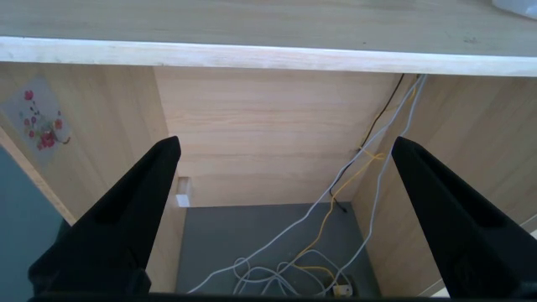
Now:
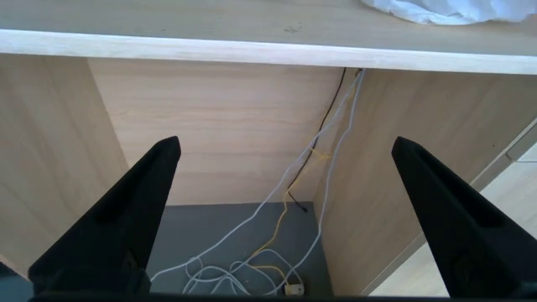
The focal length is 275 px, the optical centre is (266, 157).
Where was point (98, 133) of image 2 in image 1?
[159, 137]
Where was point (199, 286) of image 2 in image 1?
[248, 287]
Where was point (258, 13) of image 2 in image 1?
[423, 25]
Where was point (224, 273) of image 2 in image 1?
[272, 274]
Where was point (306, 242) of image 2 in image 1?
[350, 243]
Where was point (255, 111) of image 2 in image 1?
[308, 114]
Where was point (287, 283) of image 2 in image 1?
[336, 284]
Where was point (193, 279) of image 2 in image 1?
[242, 280]
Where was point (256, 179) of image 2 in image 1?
[299, 181]
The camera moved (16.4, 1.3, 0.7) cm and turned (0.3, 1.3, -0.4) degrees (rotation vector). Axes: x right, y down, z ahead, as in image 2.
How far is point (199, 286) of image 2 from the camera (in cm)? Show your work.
Match in image 1: (248, 287)
Lens distortion: small
Without the rotation = (248, 287) rotated by (-0.3, -1.3, 0.4) degrees = (241, 289)
Disparity in x = 241 − 199 = 42 px
Pixels from centre = 241 − 266 = -25 px
Depth = (focal length × move right − pixels from centre × move ahead) ÷ disparity = (275 × 16.4 − (-25) × 0.7) ÷ 42 = (4510 − (-17.5)) ÷ 42 = 4527.5 ÷ 42 = 107.8 cm
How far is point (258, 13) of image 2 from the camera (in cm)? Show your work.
Match in image 1: (423, 25)
Lens distortion: small
Without the rotation = (423, 25) rotated by (-0.3, -1.3, 0.4) degrees = (415, 29)
Disparity in x = 415 − 258 = 157 px
Pixels from centre = 415 − 266 = 149 px
Depth = (focal length × move right − pixels from centre × move ahead) ÷ disparity = (275 × 16.4 − 149 × 0.7) ÷ 157 = (4510 − 104.3) ÷ 157 = 4405.7 ÷ 157 = 28.1 cm
